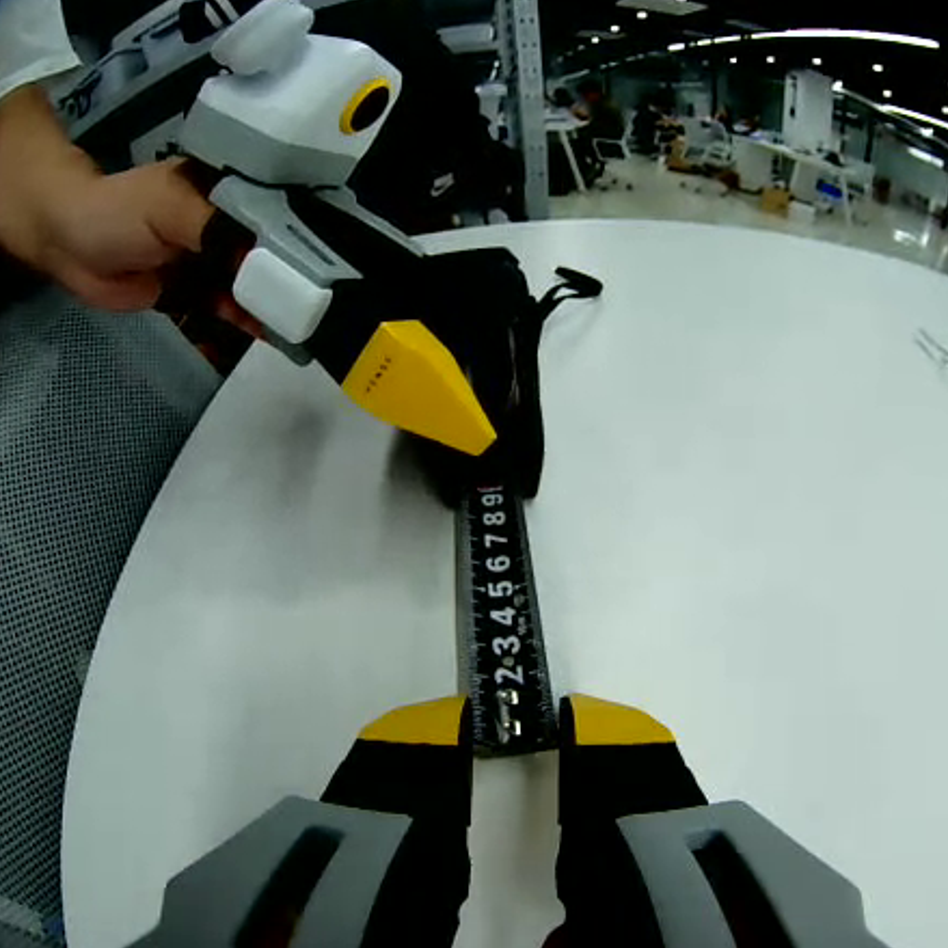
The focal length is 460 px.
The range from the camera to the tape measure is 12 cm.
